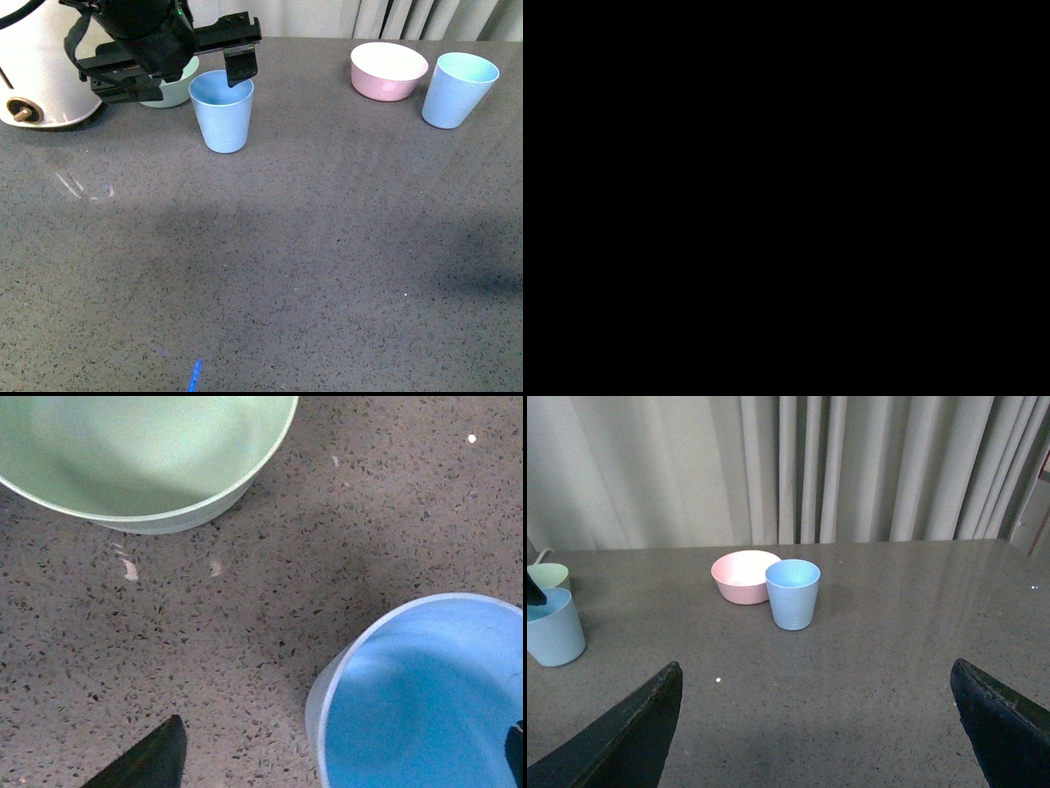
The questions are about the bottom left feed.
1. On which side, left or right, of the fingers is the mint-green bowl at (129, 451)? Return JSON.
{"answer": "left"}
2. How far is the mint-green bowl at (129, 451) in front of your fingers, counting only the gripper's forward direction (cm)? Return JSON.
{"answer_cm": 11.8}
